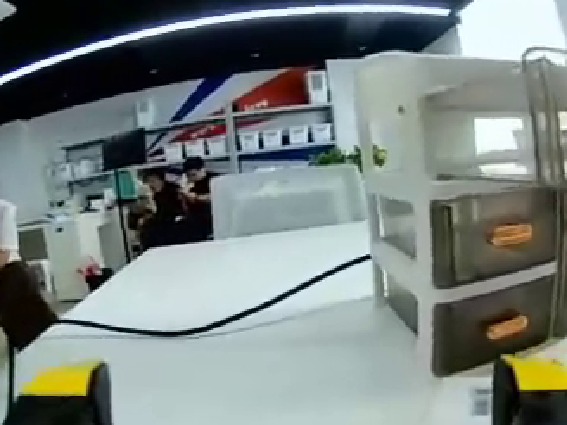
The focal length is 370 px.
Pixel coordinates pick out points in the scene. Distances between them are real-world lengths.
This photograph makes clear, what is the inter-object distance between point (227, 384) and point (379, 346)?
13.9cm

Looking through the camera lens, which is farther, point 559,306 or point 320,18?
point 320,18

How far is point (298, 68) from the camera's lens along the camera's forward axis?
5116mm

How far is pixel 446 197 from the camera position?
0.703ft

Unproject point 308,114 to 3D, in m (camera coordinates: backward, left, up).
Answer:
(-5.148, -0.362, 1.412)

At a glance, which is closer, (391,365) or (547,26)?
(391,365)

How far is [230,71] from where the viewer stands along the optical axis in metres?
5.050

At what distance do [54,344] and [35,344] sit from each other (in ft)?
0.096

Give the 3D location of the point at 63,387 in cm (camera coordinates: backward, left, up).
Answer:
(-8.0, 6.2, -4.9)

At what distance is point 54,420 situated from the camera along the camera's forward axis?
0.212 ft

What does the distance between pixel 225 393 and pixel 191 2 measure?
3931 mm

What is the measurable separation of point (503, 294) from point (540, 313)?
0.156 ft

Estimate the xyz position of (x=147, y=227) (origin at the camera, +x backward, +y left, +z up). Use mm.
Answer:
(-3655, 1427, -154)

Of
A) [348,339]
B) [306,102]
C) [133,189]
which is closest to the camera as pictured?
[348,339]

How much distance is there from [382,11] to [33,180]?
5094mm

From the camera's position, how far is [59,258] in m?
2.717

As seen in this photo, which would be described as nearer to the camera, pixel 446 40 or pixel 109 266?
pixel 109 266

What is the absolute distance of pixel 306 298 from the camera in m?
0.463

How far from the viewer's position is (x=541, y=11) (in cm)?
216.8

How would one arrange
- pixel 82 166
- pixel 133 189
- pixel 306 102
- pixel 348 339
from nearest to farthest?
pixel 348 339 → pixel 133 189 → pixel 82 166 → pixel 306 102

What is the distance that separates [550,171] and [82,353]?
1.412 feet

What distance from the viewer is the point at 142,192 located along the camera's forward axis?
374.2 cm

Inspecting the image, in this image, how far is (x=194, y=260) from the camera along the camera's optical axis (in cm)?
76.1
